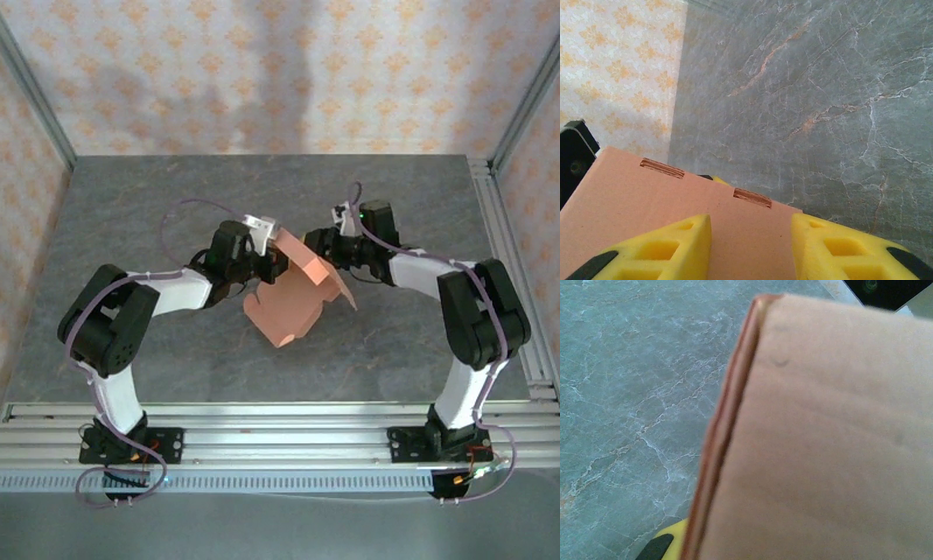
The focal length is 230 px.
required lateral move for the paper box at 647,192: left
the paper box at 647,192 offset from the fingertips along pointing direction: 0.9cm
